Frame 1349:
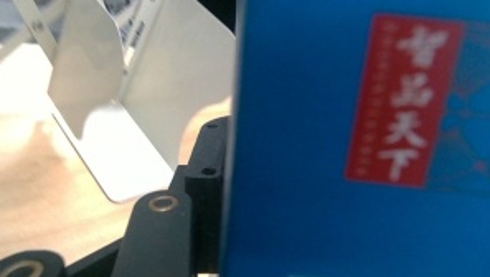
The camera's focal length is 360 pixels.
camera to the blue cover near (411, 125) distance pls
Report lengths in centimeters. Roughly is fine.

5 centimetres

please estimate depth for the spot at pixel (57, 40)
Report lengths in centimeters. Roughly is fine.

34 centimetres

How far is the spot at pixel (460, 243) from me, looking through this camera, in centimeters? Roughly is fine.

6 centimetres

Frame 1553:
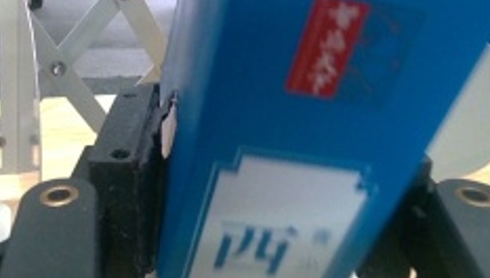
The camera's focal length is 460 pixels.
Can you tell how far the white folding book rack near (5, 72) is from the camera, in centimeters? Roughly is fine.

23 centimetres

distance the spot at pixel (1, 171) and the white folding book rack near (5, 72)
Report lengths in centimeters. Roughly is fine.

7 centimetres

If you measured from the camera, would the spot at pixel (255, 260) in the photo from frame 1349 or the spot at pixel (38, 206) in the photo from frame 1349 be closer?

the spot at pixel (255, 260) in the photo from frame 1349

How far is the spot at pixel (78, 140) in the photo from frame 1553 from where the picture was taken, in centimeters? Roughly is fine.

35 centimetres

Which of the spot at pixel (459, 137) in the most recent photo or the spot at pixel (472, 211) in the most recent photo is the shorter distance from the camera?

the spot at pixel (472, 211) in the most recent photo

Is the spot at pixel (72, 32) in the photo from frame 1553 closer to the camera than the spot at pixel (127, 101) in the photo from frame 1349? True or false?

true

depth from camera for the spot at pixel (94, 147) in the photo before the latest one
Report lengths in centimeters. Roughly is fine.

38 centimetres

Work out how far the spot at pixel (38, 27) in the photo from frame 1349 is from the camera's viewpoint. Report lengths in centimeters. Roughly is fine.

32 centimetres

